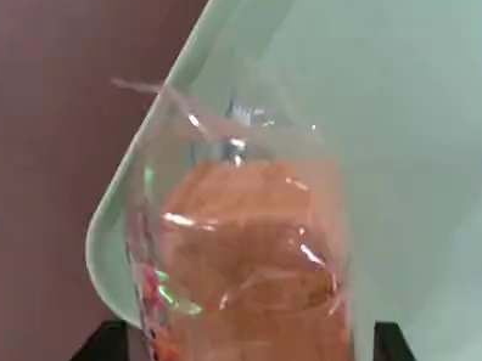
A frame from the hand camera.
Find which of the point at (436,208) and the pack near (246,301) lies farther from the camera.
the point at (436,208)

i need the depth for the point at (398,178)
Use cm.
19 centimeters

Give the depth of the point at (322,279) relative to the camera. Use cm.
13 centimeters

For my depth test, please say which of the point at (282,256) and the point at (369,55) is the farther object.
the point at (369,55)

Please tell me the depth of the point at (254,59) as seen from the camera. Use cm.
18 centimeters

